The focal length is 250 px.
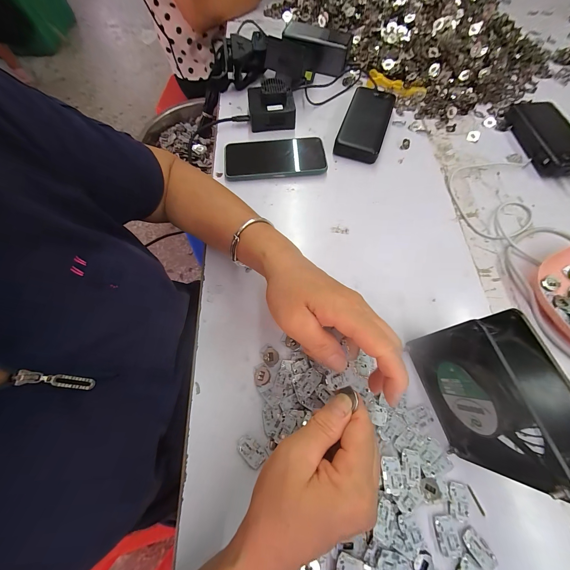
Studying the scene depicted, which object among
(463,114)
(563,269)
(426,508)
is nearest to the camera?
(426,508)

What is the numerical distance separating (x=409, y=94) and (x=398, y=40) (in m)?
0.12

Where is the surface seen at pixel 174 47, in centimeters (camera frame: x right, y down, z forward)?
(-31.8, -67.9, 70.6)

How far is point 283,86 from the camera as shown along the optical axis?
1.341ft

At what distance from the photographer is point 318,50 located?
463 mm

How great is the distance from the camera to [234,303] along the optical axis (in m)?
0.32

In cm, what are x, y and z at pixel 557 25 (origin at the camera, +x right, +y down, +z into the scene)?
(64.5, -61.3, 58.3)

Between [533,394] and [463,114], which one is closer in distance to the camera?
[533,394]

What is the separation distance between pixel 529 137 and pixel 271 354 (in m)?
0.56

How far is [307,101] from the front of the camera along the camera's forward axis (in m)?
0.46

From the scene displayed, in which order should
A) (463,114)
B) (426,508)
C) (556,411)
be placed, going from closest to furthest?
(556,411), (426,508), (463,114)

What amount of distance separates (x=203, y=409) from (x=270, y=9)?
845 mm

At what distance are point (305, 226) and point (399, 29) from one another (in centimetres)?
48.1

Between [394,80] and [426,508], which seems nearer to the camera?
[426,508]

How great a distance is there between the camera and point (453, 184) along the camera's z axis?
1.292 ft

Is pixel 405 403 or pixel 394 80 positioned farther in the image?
pixel 394 80

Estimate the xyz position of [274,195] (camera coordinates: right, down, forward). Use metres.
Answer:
(-0.016, -0.138, 0.382)

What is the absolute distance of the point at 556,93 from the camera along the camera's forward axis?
0.49 m

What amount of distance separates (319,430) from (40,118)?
30.3 centimetres

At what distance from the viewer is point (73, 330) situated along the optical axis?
0.606 ft

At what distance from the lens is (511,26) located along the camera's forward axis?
0.52 meters

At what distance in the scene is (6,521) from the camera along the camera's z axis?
14.1 centimetres

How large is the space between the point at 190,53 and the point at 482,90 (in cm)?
75.7
